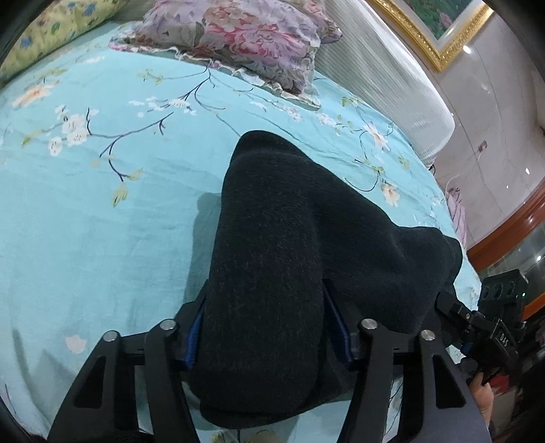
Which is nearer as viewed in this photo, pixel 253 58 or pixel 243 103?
pixel 243 103

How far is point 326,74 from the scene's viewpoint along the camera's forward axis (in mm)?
432

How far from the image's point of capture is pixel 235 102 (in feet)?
0.81

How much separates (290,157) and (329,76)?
1.666 feet

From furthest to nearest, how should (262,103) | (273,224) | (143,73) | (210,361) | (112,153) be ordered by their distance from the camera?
(262,103) → (143,73) → (112,153) → (273,224) → (210,361)

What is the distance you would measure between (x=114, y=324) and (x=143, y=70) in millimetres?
316

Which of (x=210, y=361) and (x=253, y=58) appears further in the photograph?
(x=253, y=58)

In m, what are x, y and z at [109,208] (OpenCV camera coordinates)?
(-0.105, -0.014, 0.109)

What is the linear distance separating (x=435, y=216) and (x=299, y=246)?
55.7 centimetres

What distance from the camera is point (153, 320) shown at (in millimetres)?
95

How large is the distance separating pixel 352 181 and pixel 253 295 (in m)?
0.26

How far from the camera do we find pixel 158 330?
0.224ft

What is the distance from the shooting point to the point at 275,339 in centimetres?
7.5

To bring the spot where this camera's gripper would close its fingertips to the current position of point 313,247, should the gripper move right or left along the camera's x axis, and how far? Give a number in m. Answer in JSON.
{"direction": "right", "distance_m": 0.022}

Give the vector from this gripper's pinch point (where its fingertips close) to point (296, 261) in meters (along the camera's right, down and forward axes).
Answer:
(0.013, -0.020, -0.038)

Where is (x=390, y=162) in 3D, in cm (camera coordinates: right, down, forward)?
(29.8, -16.4, 43.2)

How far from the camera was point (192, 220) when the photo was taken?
138mm

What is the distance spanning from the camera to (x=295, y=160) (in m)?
0.12

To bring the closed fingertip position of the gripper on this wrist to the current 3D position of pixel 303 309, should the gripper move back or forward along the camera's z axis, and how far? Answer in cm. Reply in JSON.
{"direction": "back", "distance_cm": 4.6}

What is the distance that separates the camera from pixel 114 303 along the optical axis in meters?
0.09

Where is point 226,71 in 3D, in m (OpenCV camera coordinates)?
(-0.074, -0.277, 0.287)

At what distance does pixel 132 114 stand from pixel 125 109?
13 millimetres

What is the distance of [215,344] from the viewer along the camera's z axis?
7.1cm

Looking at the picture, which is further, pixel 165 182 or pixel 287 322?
pixel 165 182

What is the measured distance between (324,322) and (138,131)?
20.4 cm

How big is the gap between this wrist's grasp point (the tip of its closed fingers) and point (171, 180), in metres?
0.10

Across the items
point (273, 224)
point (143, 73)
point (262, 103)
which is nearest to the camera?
point (273, 224)
